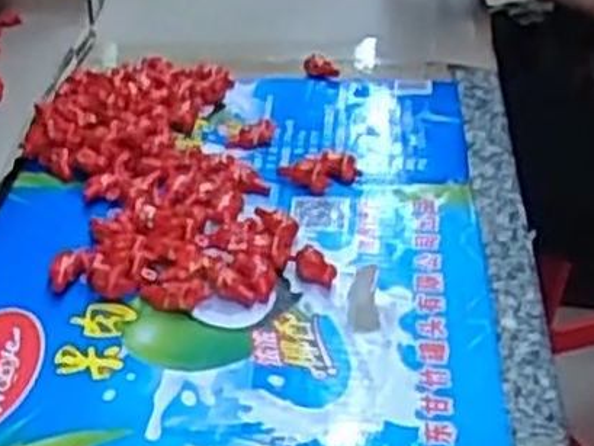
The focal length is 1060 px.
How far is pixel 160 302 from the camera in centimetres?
57.2

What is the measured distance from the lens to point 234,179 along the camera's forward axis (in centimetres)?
66.3

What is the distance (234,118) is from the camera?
29.48 inches

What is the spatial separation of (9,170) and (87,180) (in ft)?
0.167

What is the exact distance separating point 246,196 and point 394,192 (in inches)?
3.63

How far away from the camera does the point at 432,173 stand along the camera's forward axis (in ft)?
2.275

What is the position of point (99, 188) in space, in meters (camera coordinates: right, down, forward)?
(-0.123, -0.022, 0.651)

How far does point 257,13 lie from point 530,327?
0.552m

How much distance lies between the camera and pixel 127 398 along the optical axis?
513 millimetres

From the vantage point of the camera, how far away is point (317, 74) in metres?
0.812

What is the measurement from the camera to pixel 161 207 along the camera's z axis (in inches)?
24.92

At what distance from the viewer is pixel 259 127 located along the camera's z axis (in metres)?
0.718

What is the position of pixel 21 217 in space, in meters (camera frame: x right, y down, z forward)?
(-0.171, -0.004, 0.643)

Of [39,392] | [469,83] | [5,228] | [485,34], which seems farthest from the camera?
[485,34]

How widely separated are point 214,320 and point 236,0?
1.710 feet

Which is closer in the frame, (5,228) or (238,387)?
(238,387)

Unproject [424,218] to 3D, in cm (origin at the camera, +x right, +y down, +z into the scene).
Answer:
(7.5, -0.2, 65.1)

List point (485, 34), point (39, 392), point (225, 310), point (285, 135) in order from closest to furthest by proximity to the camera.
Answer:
point (39, 392), point (225, 310), point (285, 135), point (485, 34)

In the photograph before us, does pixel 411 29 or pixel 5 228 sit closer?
pixel 5 228

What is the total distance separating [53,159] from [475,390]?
0.315 m

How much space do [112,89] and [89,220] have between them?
129 millimetres

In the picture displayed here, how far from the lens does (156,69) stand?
2.592 ft

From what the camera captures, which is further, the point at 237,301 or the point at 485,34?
the point at 485,34
